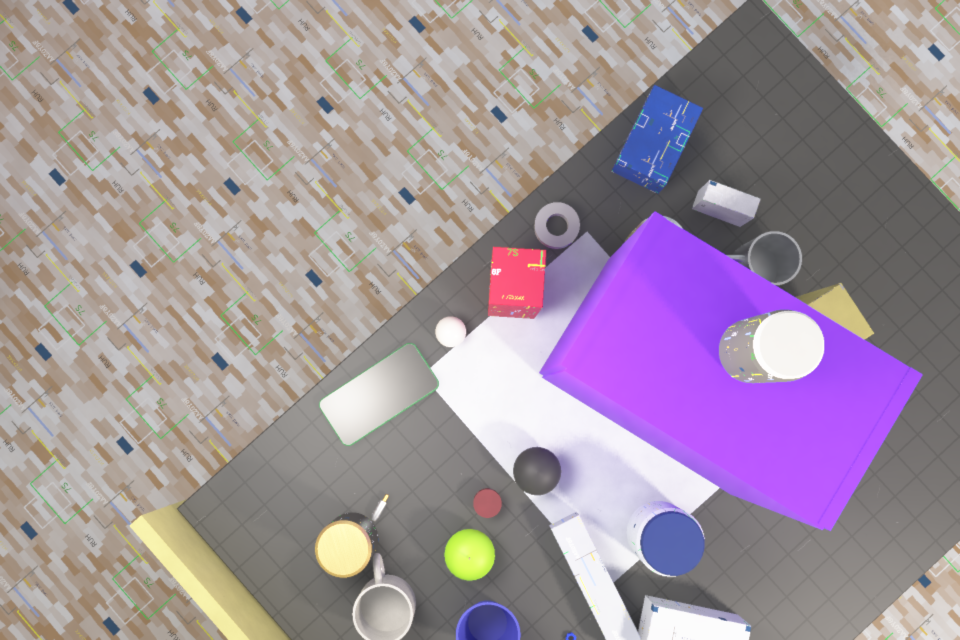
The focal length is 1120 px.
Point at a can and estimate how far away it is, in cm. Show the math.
Position in the image: (346, 544)
Edge pixels: (323, 568), (371, 521)
Size in pixels = sqrt((371 - 323)^2 + (568 - 521)^2) = 67 px
Actual size ≈ 9.1 cm
Depth = focal length * actual size / size in pixels = 1120 * 9.1 / 67 = 152.1 cm
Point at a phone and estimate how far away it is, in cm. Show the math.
Position in the image: (379, 394)
Edge pixels: (331, 425), (426, 363)
Size in pixels = sqrt((426 - 331)^2 + (425 - 363)^2) = 113 px
Actual size ≈ 15.9 cm
Depth = focal length * actual size / size in pixels = 1120 * 15.9 / 113 = 157.6 cm
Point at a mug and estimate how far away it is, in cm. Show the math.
Position in the image: (384, 606)
Edge pixels: (361, 592), (413, 612)
Size in pixels = sqrt((413 - 361)^2 + (612 - 592)^2) = 56 px
Actual size ≈ 7.8 cm
Depth = focal length * actual size / size in pixels = 1120 * 7.8 / 56 = 156.0 cm
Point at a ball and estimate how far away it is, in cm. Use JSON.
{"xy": [450, 331], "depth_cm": 154.7}
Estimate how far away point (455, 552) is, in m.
1.512
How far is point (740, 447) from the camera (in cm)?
116.2
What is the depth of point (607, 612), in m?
1.522
